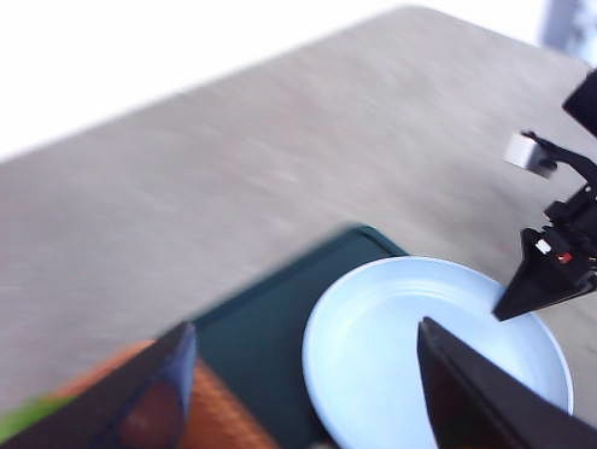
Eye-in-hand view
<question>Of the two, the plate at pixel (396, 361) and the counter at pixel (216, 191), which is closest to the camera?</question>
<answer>the plate</answer>
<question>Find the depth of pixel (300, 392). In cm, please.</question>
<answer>roughly 47.1 centimeters</answer>
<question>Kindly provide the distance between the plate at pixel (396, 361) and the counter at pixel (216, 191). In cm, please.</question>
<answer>roughly 31.4 centimeters</answer>
